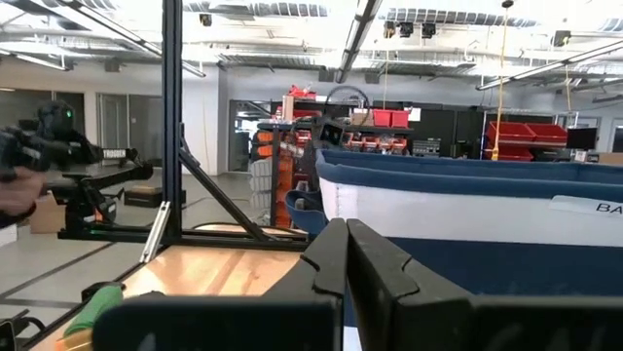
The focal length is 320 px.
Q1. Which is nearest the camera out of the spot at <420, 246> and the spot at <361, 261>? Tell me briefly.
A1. The spot at <361, 261> sits closer.

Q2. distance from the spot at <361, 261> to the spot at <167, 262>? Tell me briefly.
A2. About 25.8 inches, straight-line.

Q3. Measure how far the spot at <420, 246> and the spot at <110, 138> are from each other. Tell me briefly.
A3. That's roughly 221.6 inches.

